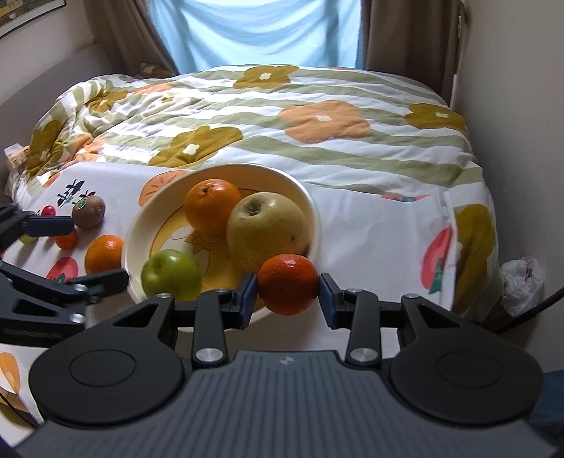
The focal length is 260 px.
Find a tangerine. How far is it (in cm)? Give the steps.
Pixel: (287, 284)
Edge pixels: (287, 253), (287, 316)
Span in the image = 316 - 253 = 63 px
True span ≈ 3.4 cm
Depth = focal length · true span / span in the image = 260 · 3.4 / 63 = 14.0 cm
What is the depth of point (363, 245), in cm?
25.5
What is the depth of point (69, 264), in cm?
26.1
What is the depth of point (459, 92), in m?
0.935
